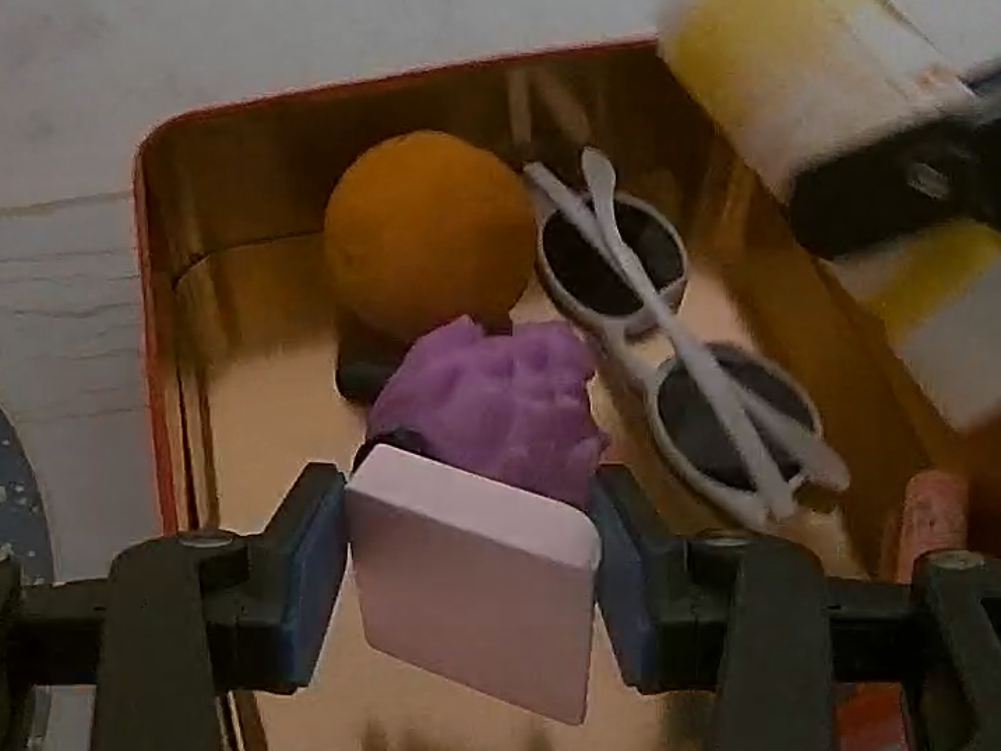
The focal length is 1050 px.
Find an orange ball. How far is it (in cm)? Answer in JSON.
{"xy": [425, 232], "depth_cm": 24.3}
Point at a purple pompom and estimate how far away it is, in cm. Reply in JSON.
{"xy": [503, 408], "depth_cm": 21.3}
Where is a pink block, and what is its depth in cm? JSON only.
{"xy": [472, 573], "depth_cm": 13.7}
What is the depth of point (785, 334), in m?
0.284
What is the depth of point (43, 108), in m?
0.352
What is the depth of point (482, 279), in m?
0.246
